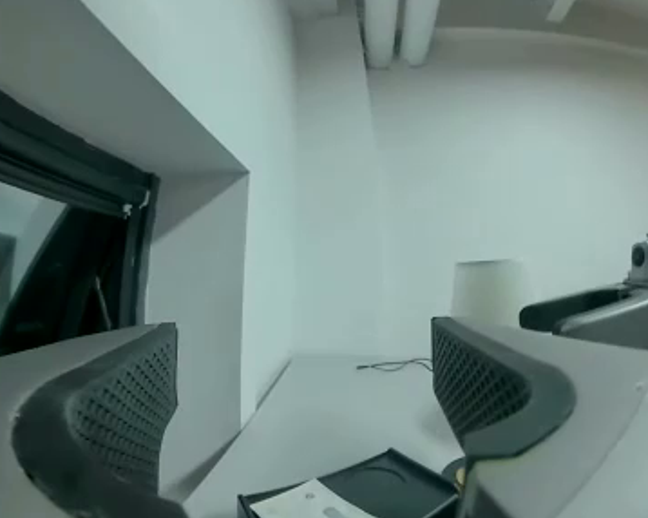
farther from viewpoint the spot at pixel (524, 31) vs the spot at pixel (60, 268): The spot at pixel (524, 31)
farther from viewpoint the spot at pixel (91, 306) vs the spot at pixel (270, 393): The spot at pixel (270, 393)
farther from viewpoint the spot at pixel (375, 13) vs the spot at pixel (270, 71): The spot at pixel (375, 13)
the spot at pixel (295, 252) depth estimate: 47.6 inches
